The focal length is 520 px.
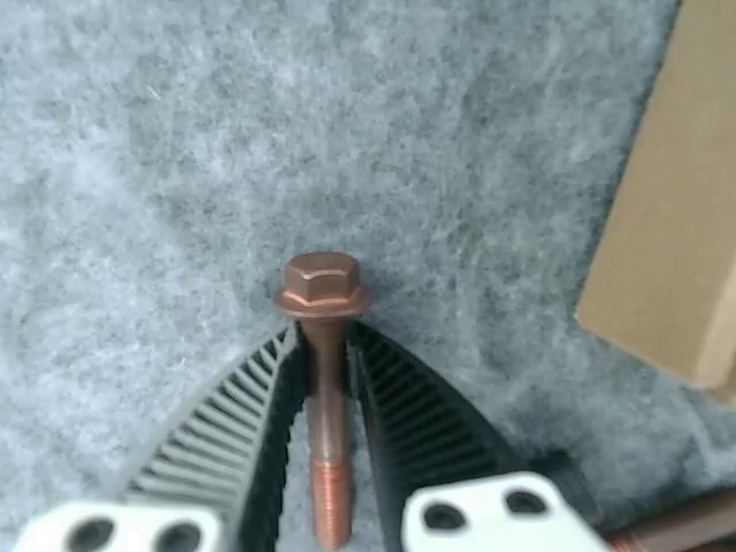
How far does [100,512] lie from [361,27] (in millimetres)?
99

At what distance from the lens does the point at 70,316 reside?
0.12 m

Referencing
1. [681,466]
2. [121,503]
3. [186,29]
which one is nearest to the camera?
[121,503]

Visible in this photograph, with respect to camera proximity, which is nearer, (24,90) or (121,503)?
(121,503)

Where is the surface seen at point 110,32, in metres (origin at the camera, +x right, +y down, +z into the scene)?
(-0.053, -0.051, 0.108)

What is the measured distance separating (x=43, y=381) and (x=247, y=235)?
0.194ft

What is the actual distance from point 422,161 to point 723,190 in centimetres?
5.6

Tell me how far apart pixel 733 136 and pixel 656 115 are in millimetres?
26

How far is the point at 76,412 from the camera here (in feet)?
0.40

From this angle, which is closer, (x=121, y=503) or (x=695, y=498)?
(x=121, y=503)

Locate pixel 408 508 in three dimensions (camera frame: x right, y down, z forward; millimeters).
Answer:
(6, 31, 70)

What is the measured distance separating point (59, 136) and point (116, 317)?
0.135 ft

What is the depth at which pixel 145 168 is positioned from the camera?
11.3 cm

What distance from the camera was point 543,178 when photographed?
116 mm

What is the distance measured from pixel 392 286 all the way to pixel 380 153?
1.18 inches

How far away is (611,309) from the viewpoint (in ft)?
0.34

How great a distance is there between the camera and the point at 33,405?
0.12 metres

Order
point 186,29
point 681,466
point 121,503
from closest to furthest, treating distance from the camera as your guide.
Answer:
point 121,503
point 186,29
point 681,466

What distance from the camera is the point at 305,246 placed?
117 millimetres

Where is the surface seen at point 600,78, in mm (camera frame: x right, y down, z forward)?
(51, -43, 113)

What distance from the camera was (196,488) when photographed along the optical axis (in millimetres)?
78

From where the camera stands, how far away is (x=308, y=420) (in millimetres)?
121
